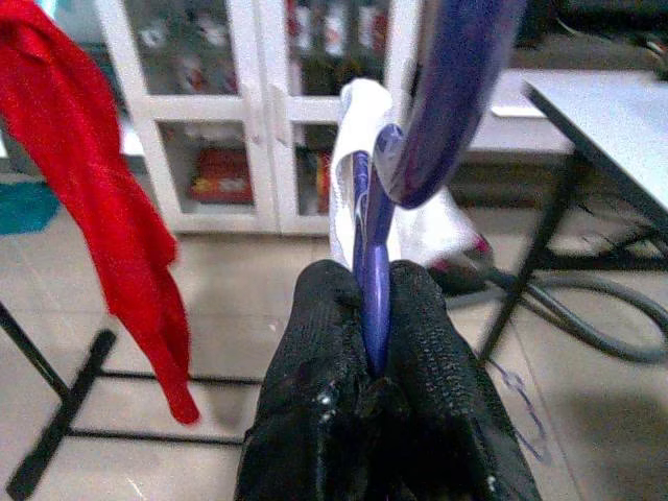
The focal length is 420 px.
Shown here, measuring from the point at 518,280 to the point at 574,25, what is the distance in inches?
30.72

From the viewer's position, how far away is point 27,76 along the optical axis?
0.36 meters

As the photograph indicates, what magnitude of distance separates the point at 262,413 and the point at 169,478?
87.2cm

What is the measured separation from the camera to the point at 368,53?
954 millimetres

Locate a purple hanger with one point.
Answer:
(368, 257)

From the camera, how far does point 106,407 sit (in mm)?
866

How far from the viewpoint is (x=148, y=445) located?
31.99 inches

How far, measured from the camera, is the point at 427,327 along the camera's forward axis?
69 mm

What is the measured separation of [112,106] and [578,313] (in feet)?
3.74

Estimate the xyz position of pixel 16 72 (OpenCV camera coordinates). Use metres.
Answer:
(-0.279, -0.151, 0.364)

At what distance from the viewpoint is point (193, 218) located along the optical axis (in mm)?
1203

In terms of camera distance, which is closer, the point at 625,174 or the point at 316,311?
the point at 316,311

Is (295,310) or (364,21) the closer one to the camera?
(295,310)

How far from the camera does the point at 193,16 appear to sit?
3.358 feet

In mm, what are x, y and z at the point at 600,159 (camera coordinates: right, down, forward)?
(238, -77, 375)

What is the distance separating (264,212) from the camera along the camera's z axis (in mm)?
1185

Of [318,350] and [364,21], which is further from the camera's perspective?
[364,21]

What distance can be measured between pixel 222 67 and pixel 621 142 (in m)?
0.93
